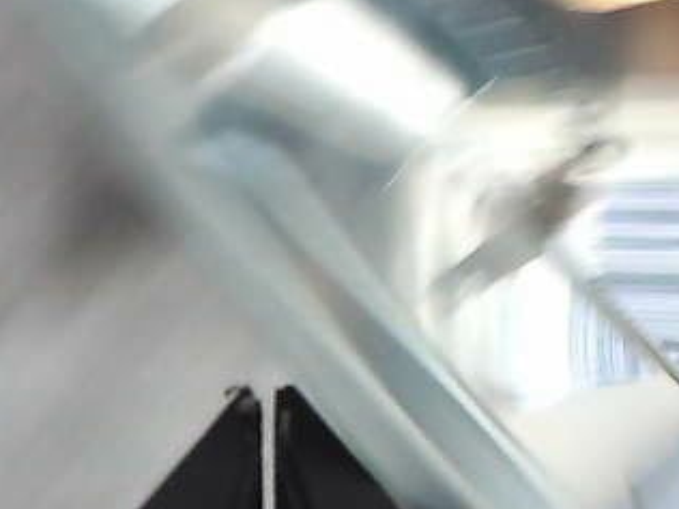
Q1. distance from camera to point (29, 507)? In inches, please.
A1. Maybe 9.6 inches.

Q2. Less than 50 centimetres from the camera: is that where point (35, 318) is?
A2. yes

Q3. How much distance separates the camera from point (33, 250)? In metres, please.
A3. Close to 0.240 metres.

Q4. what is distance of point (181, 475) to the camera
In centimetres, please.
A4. 9.8 centimetres or so.

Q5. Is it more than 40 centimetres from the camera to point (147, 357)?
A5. no

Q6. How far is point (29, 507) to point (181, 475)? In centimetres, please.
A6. About 16.2 centimetres apart.

